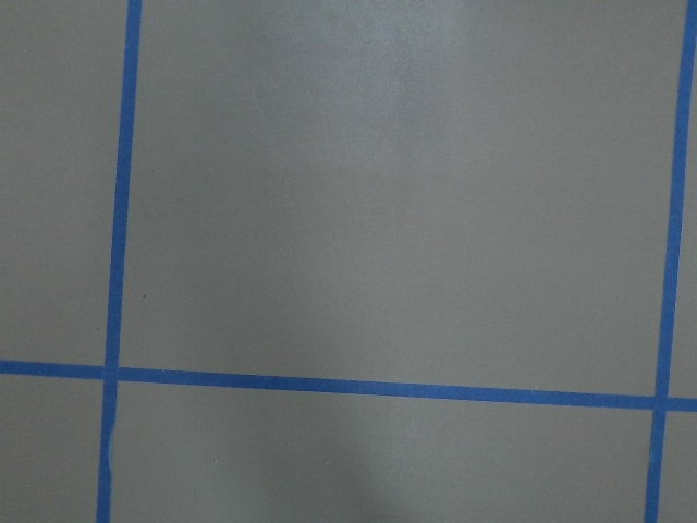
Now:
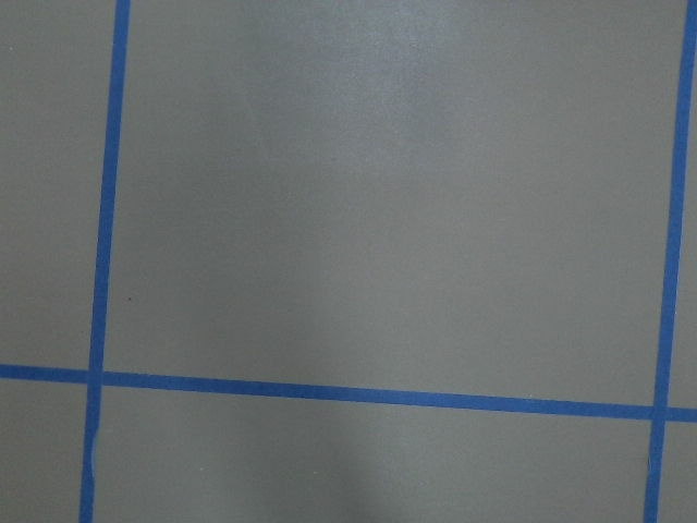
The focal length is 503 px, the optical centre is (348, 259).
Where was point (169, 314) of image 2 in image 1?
[183, 310]
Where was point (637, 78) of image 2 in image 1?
[639, 77]
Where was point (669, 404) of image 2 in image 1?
[669, 394]
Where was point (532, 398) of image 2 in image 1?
[537, 389]
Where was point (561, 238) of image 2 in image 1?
[565, 233]
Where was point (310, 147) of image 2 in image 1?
[320, 146]
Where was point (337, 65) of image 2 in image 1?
[345, 66]
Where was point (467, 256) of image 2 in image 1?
[474, 252]
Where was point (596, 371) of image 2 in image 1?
[599, 362]
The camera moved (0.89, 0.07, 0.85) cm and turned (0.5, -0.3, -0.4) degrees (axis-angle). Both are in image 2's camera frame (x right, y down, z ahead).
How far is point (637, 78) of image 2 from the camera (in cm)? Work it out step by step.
Match in image 1: (639, 77)
Lens distortion: small
Without the rotation = (639, 77) rotated by (-0.5, 0.3, 0.4) degrees = (643, 83)
Shift in x = 643 − 637 = 6 px, too small to triangulate
Depth ≈ 35.3 cm
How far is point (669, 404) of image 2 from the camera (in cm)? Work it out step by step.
Match in image 1: (669, 394)
Lens distortion: small
Without the rotation = (669, 394) rotated by (-0.5, 0.3, 0.4) degrees = (673, 401)
Shift in x = 673 − 669 = 4 px, too small to triangulate
Depth ≈ 35.7 cm
